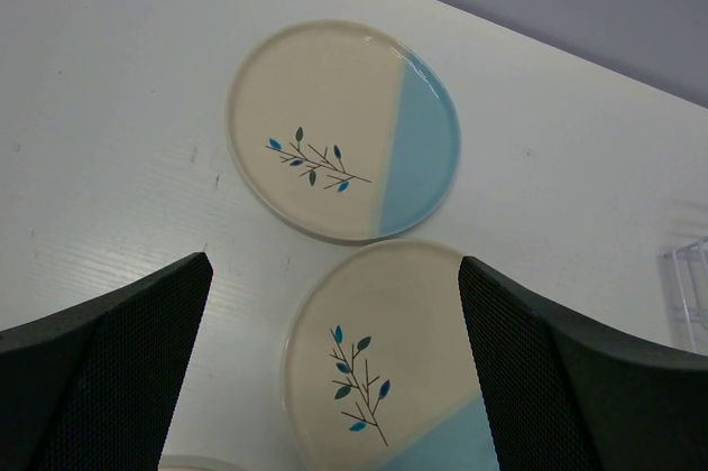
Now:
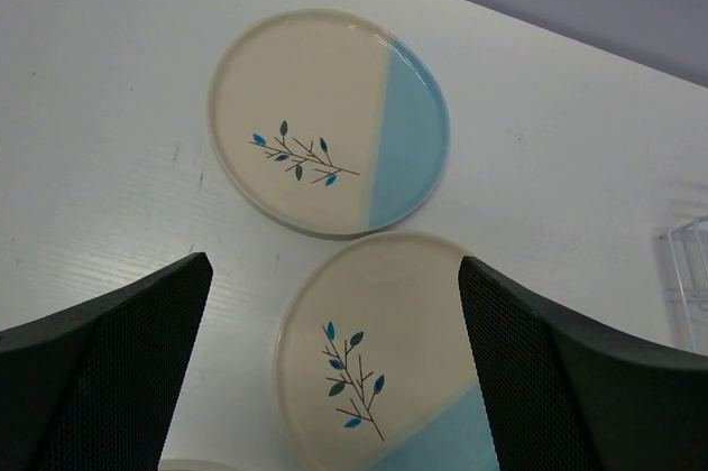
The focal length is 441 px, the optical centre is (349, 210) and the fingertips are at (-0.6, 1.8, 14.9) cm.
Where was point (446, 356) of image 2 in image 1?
[450, 363]
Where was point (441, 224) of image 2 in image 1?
[449, 234]
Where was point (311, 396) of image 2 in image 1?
[317, 398]
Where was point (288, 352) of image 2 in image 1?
[297, 354]
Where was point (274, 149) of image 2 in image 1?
[289, 154]
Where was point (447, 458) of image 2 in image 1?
[449, 465]
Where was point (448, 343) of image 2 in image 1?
[453, 351]
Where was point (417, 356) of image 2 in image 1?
[423, 362]
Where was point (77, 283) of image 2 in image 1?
[93, 277]
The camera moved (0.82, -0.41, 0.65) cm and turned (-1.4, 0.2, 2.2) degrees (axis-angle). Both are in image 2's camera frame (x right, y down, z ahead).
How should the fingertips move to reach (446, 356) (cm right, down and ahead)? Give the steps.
In image 1: (450, 363)
Lens distortion: small
Corrected for the turn = (450, 363) rotated by (1.4, -0.2, -2.2) degrees = (453, 347)
Shift in y = 347 - 356 = -9 px, too small to triangulate
Depth ~ 34.6 cm
Right of the camera = (x - centre x) * depth / focal length = (446 - 349) * 34.6 / 441 = 7.6 cm
Down from the camera = (y - centre y) * depth / focal length = (356 - 210) * 34.6 / 441 = 11.5 cm
From the fingertips = (right, down, depth) - fingertips = (7.6, 11.5, 34.6) - (-0.6, 1.8, 14.9) = (8.2, 9.7, 19.7) cm
Between the fingers? no
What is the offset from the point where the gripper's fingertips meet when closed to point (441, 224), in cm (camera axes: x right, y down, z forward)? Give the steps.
In image 1: (449, 234)
Lens distortion: small
Corrected for the turn = (449, 234) rotated by (1.4, -0.2, -2.2) degrees = (448, 219)
Shift in x = 448 - 441 = 7 px, too small to triangulate
Depth ~ 37.8 cm
Right of the camera = (x - centre x) * depth / focal length = (441 - 349) * 37.8 / 441 = 7.9 cm
Down from the camera = (y - centre y) * depth / focal length = (224 - 210) * 37.8 / 441 = 1.2 cm
From the fingertips = (right, down, depth) - fingertips = (7.9, 1.2, 37.8) - (-0.6, 1.8, 14.9) = (8.5, -0.6, 22.9) cm
Between the fingers? no
